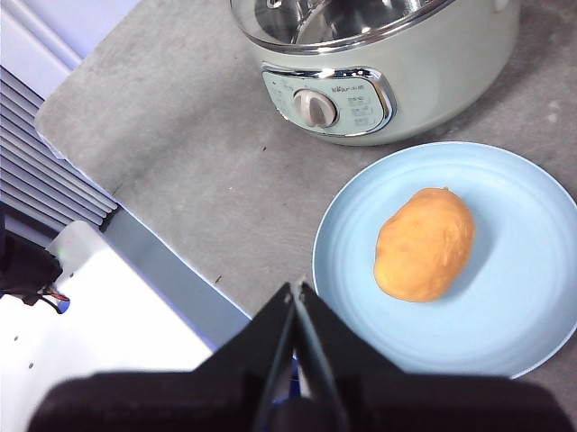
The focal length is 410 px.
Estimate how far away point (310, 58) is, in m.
0.310
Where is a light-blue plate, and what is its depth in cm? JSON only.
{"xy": [532, 297], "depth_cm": 29.2}
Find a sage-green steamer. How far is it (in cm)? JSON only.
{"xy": [442, 81], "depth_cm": 32.2}
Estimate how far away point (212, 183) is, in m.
0.471
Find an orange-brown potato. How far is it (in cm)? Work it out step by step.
Position in the image: (424, 243)
Opposite edges: (387, 293), (461, 198)
Size in pixels = sqrt((461 - 387)^2 + (293 - 198)^2) = 120 px
Real size ≈ 8.9 cm
Depth = focal length * real size / size in pixels = 410 * 8.9 / 120 = 30.4 cm
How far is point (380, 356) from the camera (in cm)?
8.6
